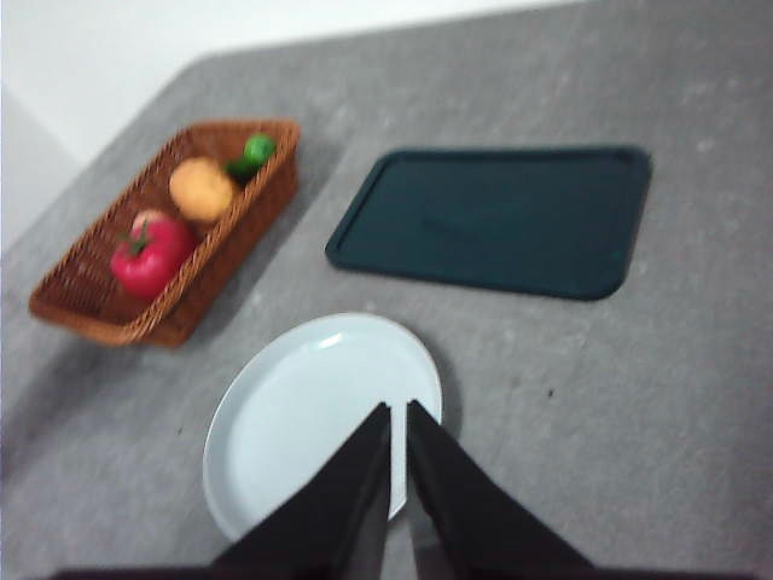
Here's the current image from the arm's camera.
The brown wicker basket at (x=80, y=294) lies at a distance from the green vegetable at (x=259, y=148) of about 245 millimetres.
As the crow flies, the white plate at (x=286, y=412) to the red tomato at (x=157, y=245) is 207 millimetres.
